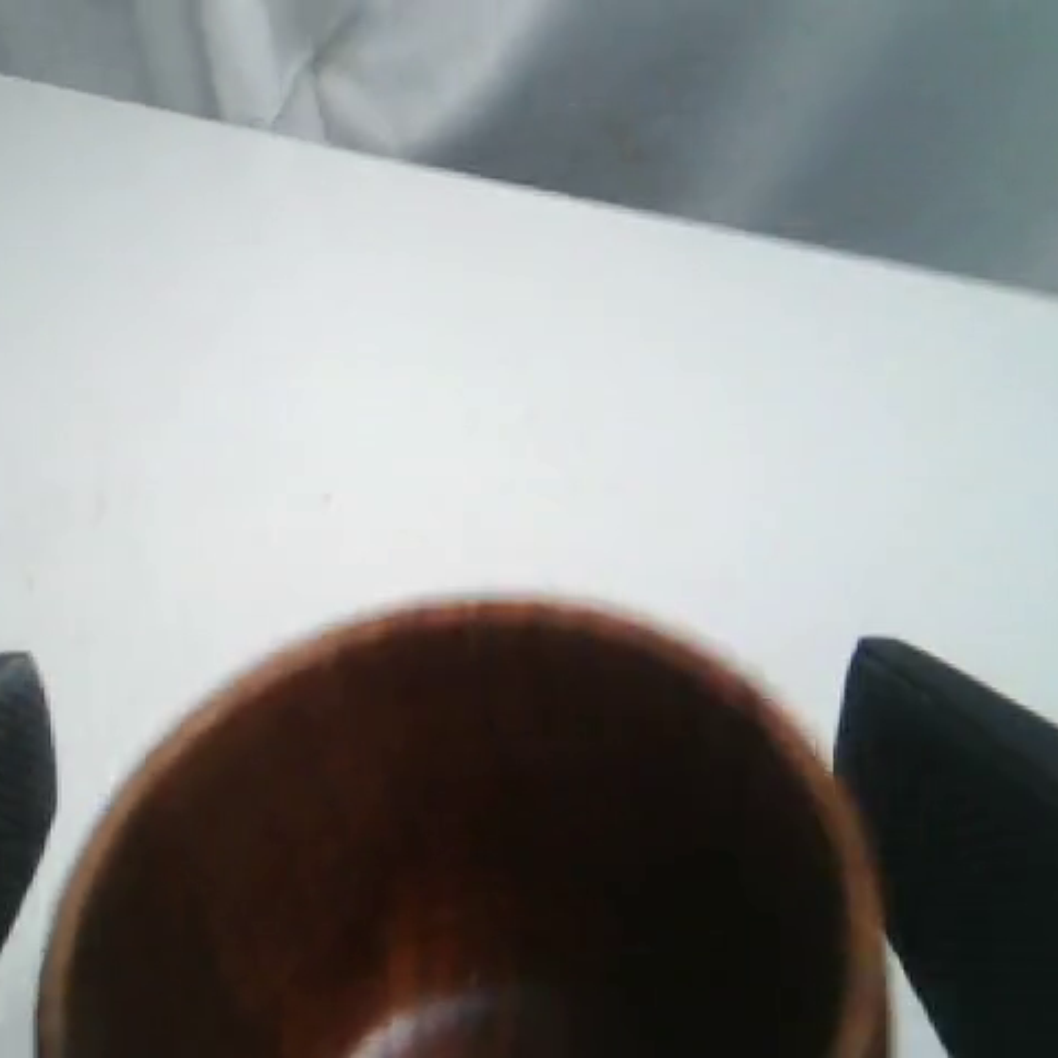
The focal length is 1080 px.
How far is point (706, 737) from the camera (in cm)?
10.1
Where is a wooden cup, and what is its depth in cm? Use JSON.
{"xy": [468, 827], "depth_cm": 12.0}
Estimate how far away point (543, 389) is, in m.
0.292
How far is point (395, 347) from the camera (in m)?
0.324
